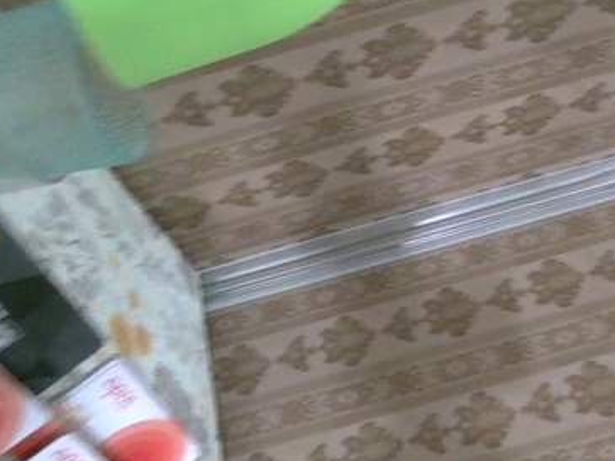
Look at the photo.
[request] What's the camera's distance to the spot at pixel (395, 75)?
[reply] Approximately 64.4 cm.
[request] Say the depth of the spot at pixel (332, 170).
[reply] Approximately 74.9 cm.
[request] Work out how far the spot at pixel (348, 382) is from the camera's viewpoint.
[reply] Approximately 78.6 cm.
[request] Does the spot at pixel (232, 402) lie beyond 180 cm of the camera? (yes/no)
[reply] No.
